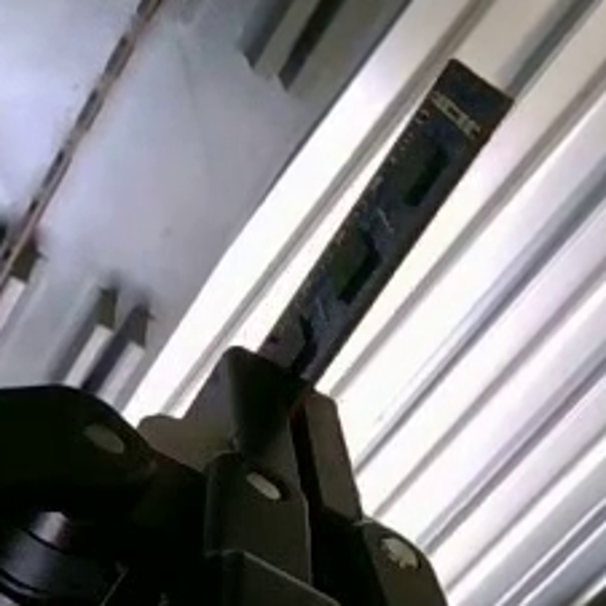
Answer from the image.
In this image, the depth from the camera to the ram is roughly 14.3 cm.
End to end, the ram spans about 4.6 cm.
